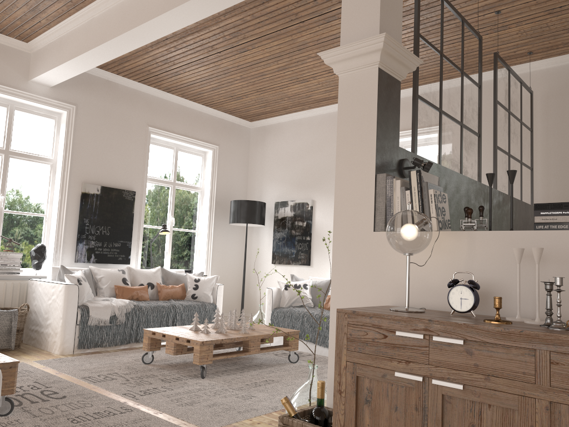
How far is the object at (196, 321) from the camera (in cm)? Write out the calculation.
Endpoints: (196, 311), (190, 330)
Real size ≈ 17.3 cm
Size in pixels = √((196 − 190)² + (330 − 311)²) = 20 px
Focal length ≈ 490 px
Distance = focal length × real size ÷ size in pixels = 490 × 17.3 ÷ 20 = 423.9 cm
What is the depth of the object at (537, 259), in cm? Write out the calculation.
Endpoints: (534, 247), (533, 324)
Real size ≈ 26.4 cm
Size in pixels = √((534 − 533)² + (324 − 247)²) = 77 px
Distance = focal length × real size ÷ size in pixels = 490 × 26.4 ÷ 77 = 168.0 cm
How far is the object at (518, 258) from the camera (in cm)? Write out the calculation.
Endpoints: (523, 248), (517, 321)
Real size ≈ 26.3 cm
Size in pixels = √((523 − 517)² + (321 − 248)²) = 73 px
Distance = focal length × real size ÷ size in pixels = 490 × 26.3 ÷ 73 = 176.5 cm
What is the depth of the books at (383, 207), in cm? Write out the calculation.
Endpoints: (385, 173), (383, 231)
Real size ≈ 28.1 cm
Size in pixels = √((385 − 383)² + (231 − 173)²) = 58 px
Distance = focal length × real size ÷ size in pixels = 490 × 28.1 ÷ 58 = 237.4 cm
